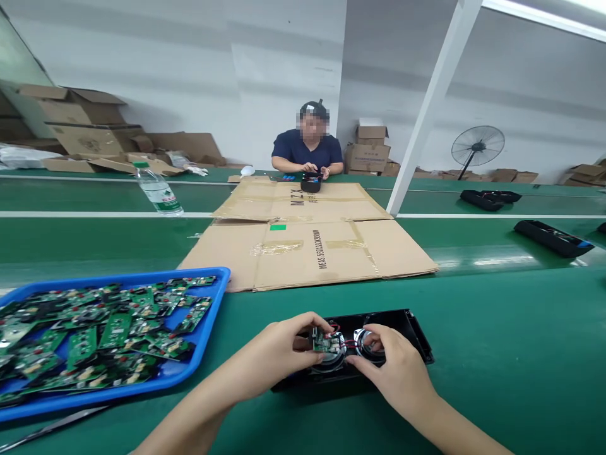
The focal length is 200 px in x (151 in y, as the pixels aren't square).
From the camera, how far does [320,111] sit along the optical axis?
1.185 m

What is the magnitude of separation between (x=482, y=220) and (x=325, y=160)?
1121 mm

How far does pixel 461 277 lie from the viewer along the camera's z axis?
18.56 inches

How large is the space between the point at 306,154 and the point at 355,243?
43.89 inches

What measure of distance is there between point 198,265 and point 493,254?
90.4 cm

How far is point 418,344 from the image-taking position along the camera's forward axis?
269mm

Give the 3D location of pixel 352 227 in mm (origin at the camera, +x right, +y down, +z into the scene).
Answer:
(178, -2, 688)

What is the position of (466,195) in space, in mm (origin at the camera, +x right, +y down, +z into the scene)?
(975, -263, 996)

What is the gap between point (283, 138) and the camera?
1.359 metres

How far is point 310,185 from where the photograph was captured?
3.226ft

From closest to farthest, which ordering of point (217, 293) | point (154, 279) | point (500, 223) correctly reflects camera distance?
point (217, 293)
point (154, 279)
point (500, 223)

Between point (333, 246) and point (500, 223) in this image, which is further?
point (500, 223)

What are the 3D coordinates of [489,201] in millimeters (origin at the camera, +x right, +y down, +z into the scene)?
(1007, -190, 867)

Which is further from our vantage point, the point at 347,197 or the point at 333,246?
the point at 347,197

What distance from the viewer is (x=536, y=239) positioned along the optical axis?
628mm

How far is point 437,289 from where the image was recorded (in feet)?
1.406

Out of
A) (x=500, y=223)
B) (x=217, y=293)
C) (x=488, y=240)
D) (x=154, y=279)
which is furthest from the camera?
(x=500, y=223)

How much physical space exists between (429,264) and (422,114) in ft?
1.905

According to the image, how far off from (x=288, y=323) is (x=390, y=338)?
0.434ft

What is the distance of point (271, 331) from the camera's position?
228 mm

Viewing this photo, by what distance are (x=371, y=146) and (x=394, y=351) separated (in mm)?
3221

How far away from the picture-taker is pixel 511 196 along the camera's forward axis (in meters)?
0.940
